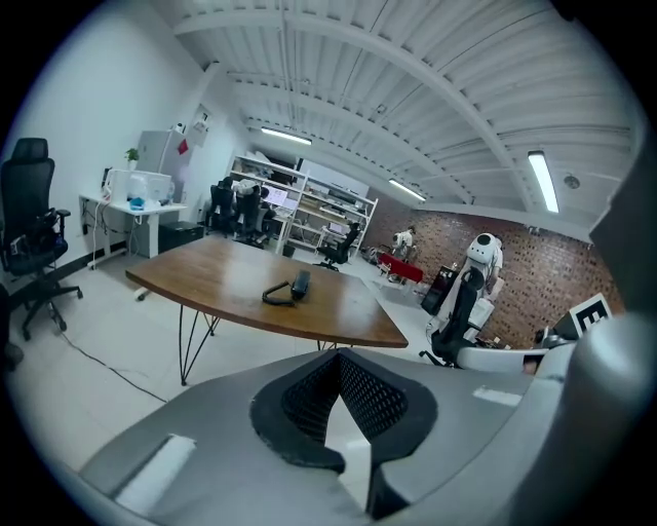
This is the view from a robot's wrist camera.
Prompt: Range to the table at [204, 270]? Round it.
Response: The depth of the table at [204, 270] is 0.43 meters.

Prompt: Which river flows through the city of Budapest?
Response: The Danube flows through Budapest.

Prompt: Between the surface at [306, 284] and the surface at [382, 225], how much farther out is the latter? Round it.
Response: With the surface at [306, 284] set to zero depth, the surface at [382, 225] sits at 5.01 meters.

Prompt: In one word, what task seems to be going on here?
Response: Grasping

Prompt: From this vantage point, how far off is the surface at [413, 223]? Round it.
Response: The depth of the surface at [413, 223] is 4.17 meters.

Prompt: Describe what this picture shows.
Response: A wide-angle view of a bright workspace with a wooden-topped table holding a black object, office chairs, white shelving, and a white robot-like figure near a brick wall, with a gripper in the foreground.

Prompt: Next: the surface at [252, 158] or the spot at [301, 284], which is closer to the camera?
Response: Of the surface at [252, 158] and the spot at [301, 284], the shallower in depth is the spot at [301, 284].

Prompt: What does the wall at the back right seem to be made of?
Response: Reddish-brown brick

